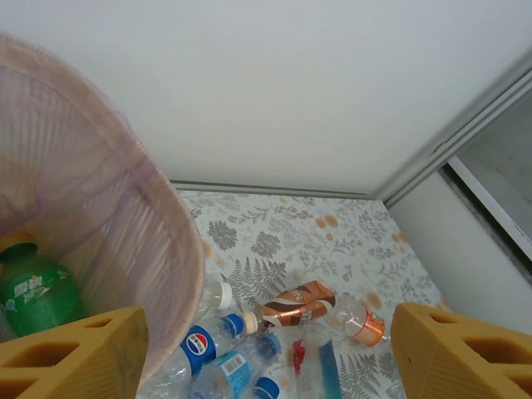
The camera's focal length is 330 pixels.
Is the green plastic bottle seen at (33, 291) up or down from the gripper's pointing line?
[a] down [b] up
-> [a]
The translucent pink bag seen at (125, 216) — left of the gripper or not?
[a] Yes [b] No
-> [a]
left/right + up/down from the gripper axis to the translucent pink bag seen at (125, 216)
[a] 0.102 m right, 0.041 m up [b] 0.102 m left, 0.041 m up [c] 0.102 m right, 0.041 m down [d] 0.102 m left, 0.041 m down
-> [d]
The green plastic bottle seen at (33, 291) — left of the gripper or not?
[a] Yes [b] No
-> [a]
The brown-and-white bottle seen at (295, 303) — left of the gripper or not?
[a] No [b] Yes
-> [a]
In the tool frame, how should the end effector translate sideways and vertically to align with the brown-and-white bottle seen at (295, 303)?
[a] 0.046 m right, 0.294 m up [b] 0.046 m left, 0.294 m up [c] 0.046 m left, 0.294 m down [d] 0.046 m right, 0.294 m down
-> [d]
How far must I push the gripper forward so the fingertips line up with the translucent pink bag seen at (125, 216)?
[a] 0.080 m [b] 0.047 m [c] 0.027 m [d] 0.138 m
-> [d]
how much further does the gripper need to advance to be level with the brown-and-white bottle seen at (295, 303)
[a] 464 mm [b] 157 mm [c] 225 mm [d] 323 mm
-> [d]
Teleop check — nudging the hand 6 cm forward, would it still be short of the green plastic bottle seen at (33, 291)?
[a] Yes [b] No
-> [a]
